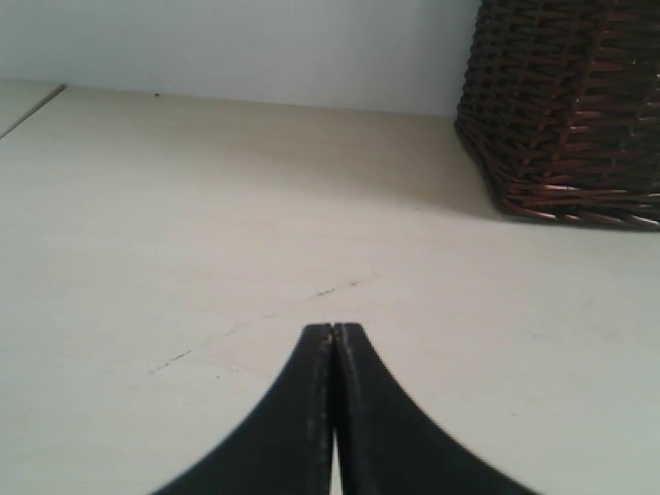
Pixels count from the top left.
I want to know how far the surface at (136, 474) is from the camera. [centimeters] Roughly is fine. 27
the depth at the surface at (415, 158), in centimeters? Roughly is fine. 57
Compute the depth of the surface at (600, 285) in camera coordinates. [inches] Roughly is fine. 16
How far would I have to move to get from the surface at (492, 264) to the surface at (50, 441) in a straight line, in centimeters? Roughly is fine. 33
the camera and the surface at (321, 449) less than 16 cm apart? yes
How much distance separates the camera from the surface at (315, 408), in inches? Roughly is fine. 3
